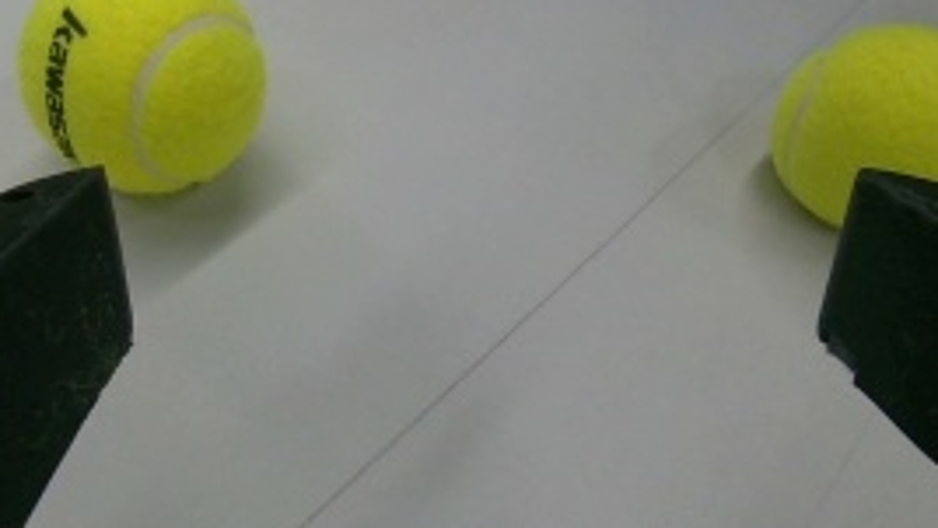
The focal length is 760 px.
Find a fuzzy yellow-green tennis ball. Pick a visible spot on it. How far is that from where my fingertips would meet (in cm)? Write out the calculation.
Where the fingertips would meet: pixel (460, 233), depth ≈ 10.8 cm
Fuzzy yellow-green tennis ball: pixel (141, 50), depth ≈ 18.5 cm
Ahead = object depth - fingertip depth = 18.5 - 10.8 = 7.7 cm
Right of the fingertips ≈ -7.4 cm
Down from the fingertips ≈ -4.8 cm
Total distance = √(ahead² + right² + down²) = √(7.7² + (-7.4)² + (-4.8)²) = 11.7 cm
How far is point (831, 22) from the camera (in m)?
0.34
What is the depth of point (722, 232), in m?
0.25
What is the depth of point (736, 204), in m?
0.26
